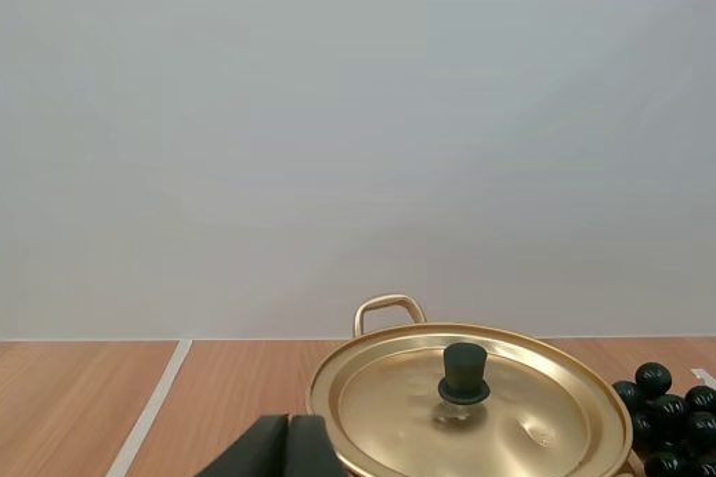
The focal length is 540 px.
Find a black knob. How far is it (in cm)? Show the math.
Position in the image: (466, 373)
Endpoints: (464, 343), (464, 404)
Apparent size = 404 - 343 = 61 px
True size: about 3.2 cm
Depth = focal length * true size / apparent size = 540 * 3.2 / 61 = 28.3 cm
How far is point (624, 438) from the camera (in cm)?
25.9
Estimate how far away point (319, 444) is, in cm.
10.9
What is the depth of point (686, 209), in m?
0.452
